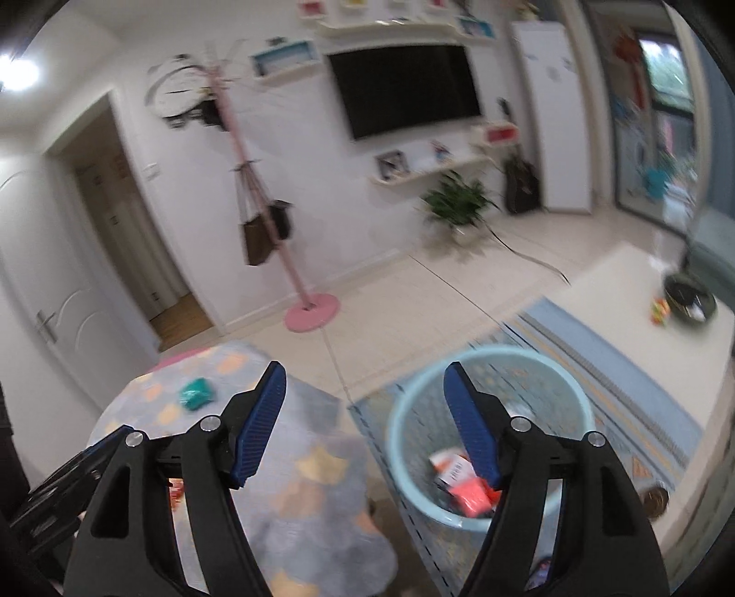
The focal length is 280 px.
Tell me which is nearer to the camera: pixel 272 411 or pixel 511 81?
pixel 272 411

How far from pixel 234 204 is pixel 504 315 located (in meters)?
1.62

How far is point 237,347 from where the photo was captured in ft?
1.38

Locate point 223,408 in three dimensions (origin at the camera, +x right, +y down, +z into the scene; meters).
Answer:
(-0.193, 0.147, 0.323)

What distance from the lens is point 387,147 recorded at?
1.64 m

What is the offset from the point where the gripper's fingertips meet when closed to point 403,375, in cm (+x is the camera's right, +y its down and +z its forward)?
(15.5, 30.0, 106.3)

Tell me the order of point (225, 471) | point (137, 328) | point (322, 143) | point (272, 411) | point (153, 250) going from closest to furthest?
point (225, 471) < point (272, 411) < point (322, 143) < point (137, 328) < point (153, 250)

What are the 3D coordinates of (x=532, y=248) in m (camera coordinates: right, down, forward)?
(1.121, -0.338, 1.673)

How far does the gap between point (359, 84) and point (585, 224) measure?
1975 mm

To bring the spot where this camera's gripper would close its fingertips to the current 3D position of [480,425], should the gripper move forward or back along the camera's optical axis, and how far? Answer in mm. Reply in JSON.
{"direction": "back", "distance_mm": 51}

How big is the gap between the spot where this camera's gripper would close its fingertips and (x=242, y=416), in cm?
6.5

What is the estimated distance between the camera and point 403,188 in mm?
1800

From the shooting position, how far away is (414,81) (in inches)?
55.35

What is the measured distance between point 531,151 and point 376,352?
217.4 cm

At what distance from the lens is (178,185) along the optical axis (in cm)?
131.0

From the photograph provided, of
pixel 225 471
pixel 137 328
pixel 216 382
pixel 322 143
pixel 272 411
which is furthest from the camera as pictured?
pixel 137 328

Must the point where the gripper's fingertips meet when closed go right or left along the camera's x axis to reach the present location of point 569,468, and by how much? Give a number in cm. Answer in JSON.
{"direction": "right", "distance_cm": 6.0}

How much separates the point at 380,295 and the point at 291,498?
1531 mm

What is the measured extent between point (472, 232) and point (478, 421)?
6.337 feet

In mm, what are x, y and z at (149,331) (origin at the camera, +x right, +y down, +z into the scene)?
(-1896, 292, 1919)

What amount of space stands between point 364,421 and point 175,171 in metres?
1.66

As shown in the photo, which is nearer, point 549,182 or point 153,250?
point 549,182

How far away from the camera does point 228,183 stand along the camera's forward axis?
1.42 m

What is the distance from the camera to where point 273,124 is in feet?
4.44

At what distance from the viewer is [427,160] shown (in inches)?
69.36

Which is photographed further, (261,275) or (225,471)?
(261,275)

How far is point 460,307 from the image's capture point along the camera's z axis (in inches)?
56.71
